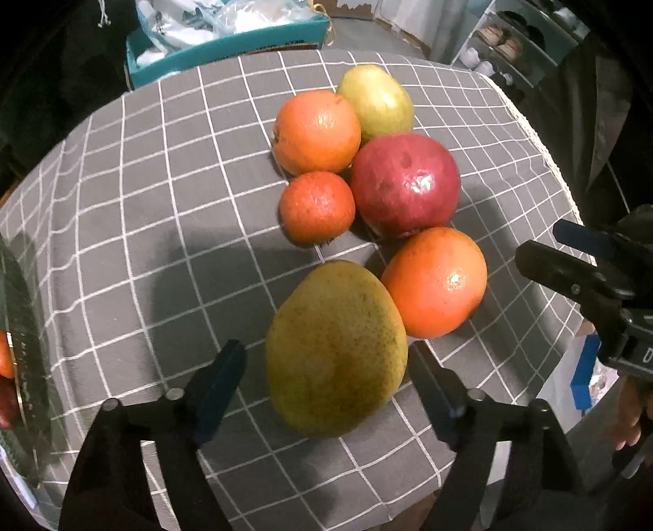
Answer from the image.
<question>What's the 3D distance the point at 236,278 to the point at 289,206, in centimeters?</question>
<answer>5.4cm</answer>
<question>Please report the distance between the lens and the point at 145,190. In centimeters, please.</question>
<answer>13.9cm</answer>
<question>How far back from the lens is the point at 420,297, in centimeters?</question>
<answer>11.1cm</answer>
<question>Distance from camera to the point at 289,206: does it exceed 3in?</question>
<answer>Yes</answer>
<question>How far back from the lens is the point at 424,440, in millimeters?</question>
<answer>122mm</answer>
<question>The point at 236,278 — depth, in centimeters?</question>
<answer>14.6cm</answer>
